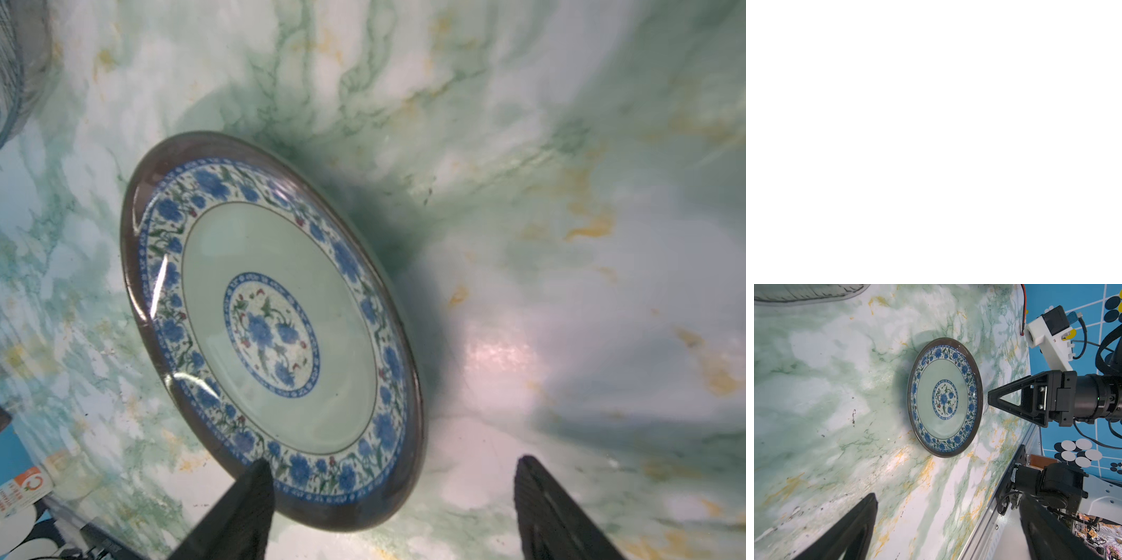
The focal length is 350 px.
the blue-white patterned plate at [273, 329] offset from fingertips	Left by 4.5 centimetres; up by 0.7 centimetres; forward by 5.5 centimetres.
